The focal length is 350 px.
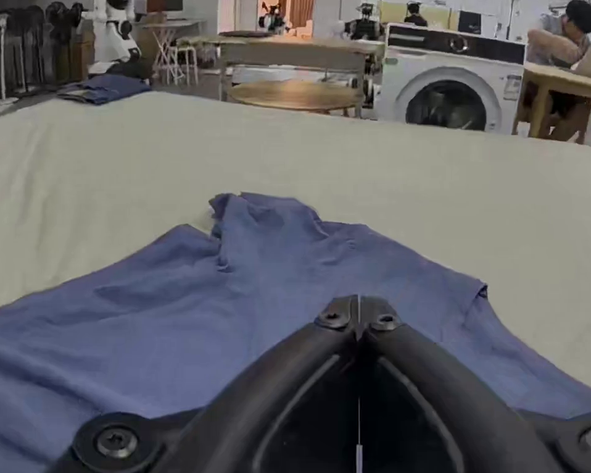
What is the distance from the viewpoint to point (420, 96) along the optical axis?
1.271 m

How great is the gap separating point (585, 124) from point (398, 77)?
4.656 feet

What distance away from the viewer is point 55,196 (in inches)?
18.78

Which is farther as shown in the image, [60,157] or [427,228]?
[60,157]

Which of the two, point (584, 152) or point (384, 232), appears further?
point (584, 152)

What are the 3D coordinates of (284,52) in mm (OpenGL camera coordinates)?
(-69, 804, -1406)

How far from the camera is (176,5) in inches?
181.40

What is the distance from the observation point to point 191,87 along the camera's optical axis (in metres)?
3.812

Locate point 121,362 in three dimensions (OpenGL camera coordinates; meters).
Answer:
(-0.146, -0.111, -0.270)

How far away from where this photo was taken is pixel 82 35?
145.56 inches

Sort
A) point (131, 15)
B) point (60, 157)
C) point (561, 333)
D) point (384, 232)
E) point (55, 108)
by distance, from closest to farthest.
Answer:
point (561, 333) < point (384, 232) < point (60, 157) < point (55, 108) < point (131, 15)

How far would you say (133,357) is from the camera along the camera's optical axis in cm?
27.6

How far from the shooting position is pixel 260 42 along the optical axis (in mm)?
1372

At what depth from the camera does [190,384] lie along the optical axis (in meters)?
0.263

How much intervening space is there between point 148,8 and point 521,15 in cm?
780.5

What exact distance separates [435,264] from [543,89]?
51.60 inches

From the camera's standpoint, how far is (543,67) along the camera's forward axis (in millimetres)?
1189

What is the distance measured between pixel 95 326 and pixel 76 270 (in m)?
0.094

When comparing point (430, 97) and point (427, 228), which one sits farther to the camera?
point (430, 97)

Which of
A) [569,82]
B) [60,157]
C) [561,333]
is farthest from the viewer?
[569,82]

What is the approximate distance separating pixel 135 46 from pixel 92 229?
12.341 ft

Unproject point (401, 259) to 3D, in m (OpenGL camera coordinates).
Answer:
(0.113, -0.028, -0.371)

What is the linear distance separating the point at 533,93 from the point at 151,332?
1.649 meters
